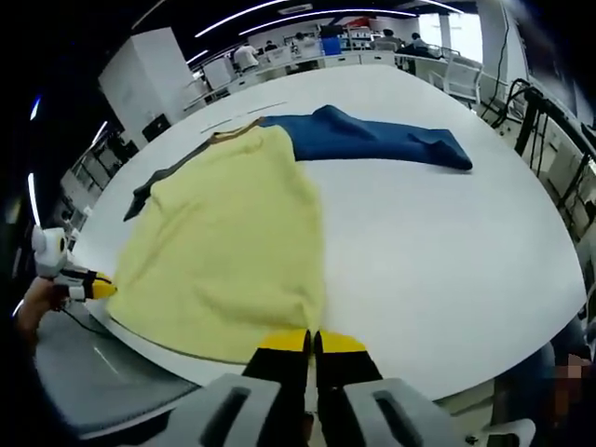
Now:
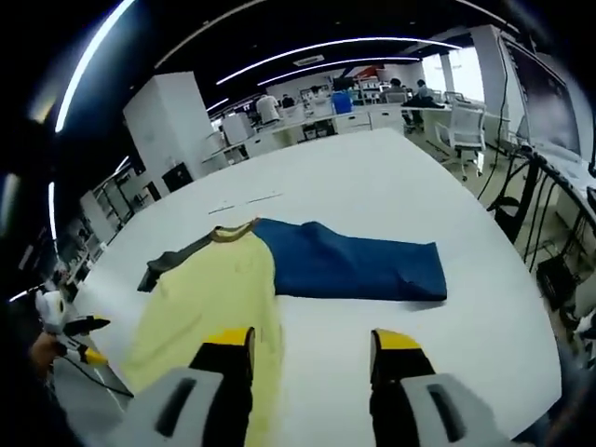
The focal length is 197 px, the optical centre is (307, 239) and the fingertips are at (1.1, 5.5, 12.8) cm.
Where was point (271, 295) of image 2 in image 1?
[293, 160]
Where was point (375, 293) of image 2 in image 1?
[403, 155]
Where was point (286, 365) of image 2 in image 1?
[325, 219]
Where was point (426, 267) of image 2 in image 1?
[446, 140]
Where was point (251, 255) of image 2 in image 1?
[262, 136]
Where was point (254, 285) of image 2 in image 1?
[271, 156]
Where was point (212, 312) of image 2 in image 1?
[221, 195]
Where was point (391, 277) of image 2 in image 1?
[415, 144]
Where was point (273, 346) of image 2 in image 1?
[307, 199]
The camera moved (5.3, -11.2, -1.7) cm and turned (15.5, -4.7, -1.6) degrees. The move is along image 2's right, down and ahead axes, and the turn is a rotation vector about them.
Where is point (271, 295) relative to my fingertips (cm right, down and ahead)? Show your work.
Match in image 1: (293, 160)
Lens distortion: too large to triangulate
Depth ≈ 26.2 cm
Right of the camera ≈ -5.1 cm
Down from the camera ≈ 7.9 cm
Offset = (right, down, depth) - fingertips = (-5.1, 7.9, 26.2) - (1.1, 5.5, 12.8) = (-6.2, 2.4, 13.4) cm
Would closing now pinch that exact spot? no
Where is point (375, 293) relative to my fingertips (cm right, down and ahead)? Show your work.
Match in image 1: (403, 155)
Lens distortion: too large to triangulate
Depth ≈ 22.8 cm
Right of the camera ≈ 8.4 cm
Down from the camera ≈ 6.8 cm
Offset = (right, down, depth) - fingertips = (8.4, 6.8, 22.8) - (1.1, 5.5, 12.8) = (7.3, 1.3, 10.0) cm
Would closing now pinch that exact spot? no
